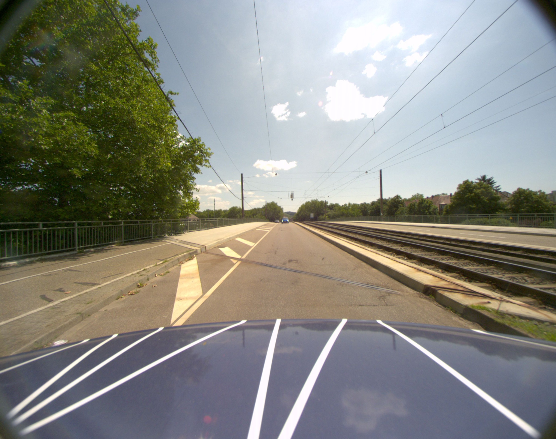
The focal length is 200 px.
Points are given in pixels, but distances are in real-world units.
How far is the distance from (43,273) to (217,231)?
14.3m

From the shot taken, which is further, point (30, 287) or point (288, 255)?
point (288, 255)

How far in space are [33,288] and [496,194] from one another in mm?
89078

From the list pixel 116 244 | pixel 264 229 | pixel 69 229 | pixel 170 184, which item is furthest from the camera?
pixel 264 229

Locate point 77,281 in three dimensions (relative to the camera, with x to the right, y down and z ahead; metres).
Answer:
(-5.03, 1.49, 4.88)

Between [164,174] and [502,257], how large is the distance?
17.0 m

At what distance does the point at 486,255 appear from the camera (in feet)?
19.9

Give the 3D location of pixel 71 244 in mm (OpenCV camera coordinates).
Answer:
(-9245, 1035, 8693)

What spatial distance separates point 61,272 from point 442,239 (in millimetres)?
15903

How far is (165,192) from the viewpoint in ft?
37.9

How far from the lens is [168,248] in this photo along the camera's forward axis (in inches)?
381

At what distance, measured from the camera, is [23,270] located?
19.4ft

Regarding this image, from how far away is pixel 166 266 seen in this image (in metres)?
6.42

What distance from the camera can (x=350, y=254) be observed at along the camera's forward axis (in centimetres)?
787

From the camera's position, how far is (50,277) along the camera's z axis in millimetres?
5179

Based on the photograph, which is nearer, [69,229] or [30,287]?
[30,287]

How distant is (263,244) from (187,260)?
16.8 ft

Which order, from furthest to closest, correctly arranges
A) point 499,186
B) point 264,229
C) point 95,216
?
point 499,186, point 264,229, point 95,216

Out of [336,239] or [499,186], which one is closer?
[336,239]

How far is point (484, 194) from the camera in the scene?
194 feet

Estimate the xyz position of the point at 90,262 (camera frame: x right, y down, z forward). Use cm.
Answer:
(-659, 142, 684)

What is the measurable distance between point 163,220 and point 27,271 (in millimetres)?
10132

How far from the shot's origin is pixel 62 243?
26.1ft
